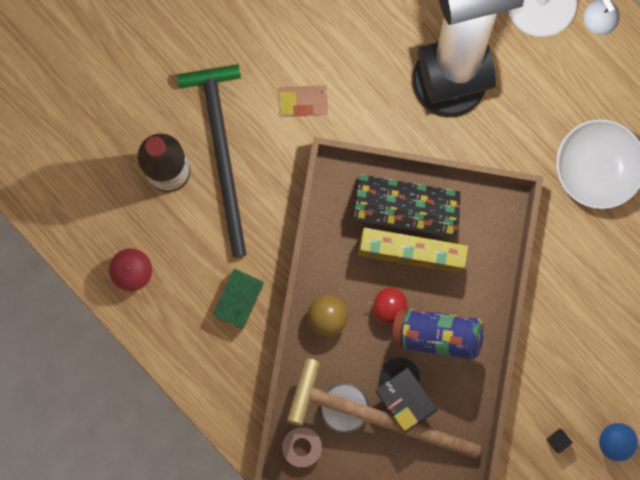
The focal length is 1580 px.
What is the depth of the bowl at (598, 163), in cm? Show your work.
Actual size: about 15.2 cm
Edge pixels: (598, 120), (598, 207)
Apparent size = 207 - 120 = 87 px
Distance = focal length * actual size / apparent size = 1580 * 15.2 / 87 = 276.0 cm
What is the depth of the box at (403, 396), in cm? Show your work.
Actual size: about 8.8 cm
Edge pixels: (391, 379), (421, 421)
Apparent size = sqrt((421 - 391)^2 + (421 - 379)^2) = 52 px
Distance = focal length * actual size / apparent size = 1580 * 8.8 / 52 = 267.4 cm
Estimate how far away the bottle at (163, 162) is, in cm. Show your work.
Actual size: about 7.1 cm
Edge pixels: (144, 173), (183, 153)
Apparent size = sqrt((183 - 144)^2 + (173 - 153)^2) = 44 px
Distance = focal length * actual size / apparent size = 1580 * 7.1 / 44 = 255.0 cm
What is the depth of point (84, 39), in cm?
279.0
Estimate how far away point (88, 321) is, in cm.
357.7
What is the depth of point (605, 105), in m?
2.801
